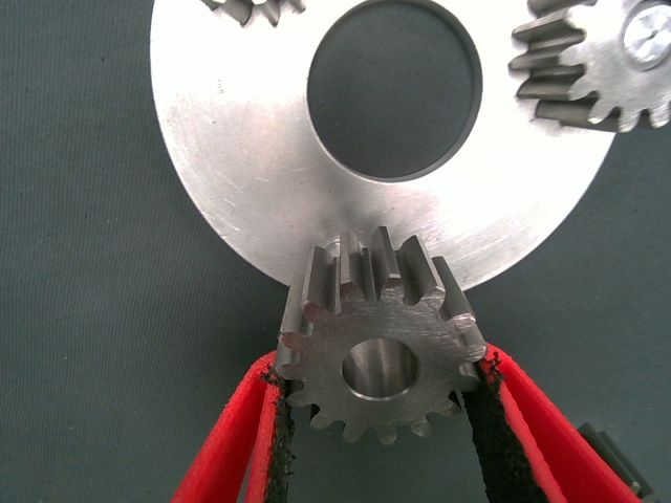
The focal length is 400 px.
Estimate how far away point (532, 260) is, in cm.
14.1
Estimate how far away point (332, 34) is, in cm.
11.2
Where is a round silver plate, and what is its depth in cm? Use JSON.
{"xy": [257, 170], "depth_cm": 11.9}
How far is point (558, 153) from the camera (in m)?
0.120
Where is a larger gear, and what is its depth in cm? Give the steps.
Position in the image: (379, 362)
Opposite edges: (284, 316), (479, 360)
Apparent size = √((479 − 284)² + (360 − 316)²) = 200 px
Real size ≈ 3.9 cm
Distance from the camera = focal length × real size / apparent size = 400 × 3.9 / 200 = 7.8 cm
